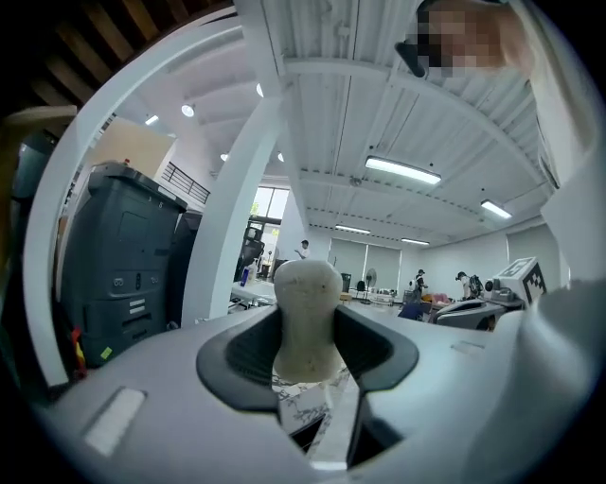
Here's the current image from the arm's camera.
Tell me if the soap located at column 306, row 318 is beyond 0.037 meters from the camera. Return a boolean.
True

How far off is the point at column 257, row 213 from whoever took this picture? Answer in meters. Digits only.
6.41

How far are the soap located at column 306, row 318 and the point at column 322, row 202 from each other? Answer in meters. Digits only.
3.85

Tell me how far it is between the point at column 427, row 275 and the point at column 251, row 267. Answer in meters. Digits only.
6.78

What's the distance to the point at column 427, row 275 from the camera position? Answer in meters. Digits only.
4.85

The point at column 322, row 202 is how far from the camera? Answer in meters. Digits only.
3.76

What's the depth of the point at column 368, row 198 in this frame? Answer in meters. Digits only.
3.11

